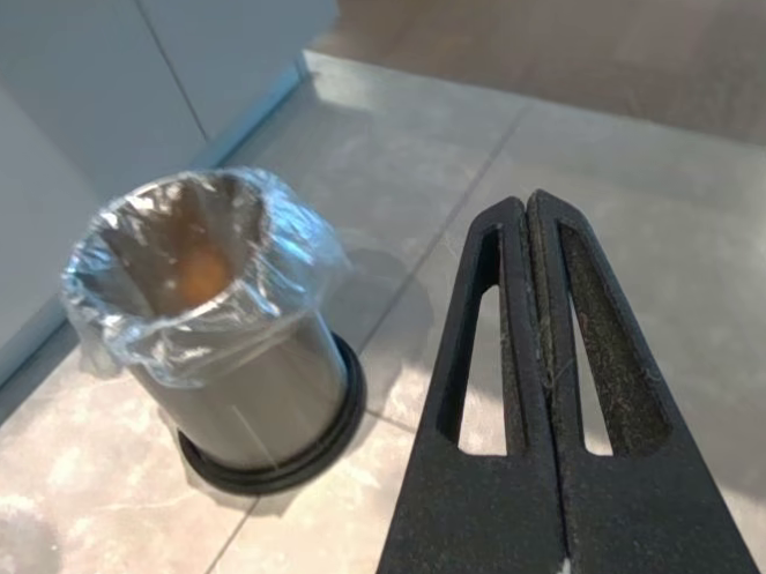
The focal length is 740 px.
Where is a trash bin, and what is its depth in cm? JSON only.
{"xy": [205, 268], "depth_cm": 77.6}
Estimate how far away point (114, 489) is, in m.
0.852
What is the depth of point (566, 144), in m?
1.114
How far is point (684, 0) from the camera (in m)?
1.314
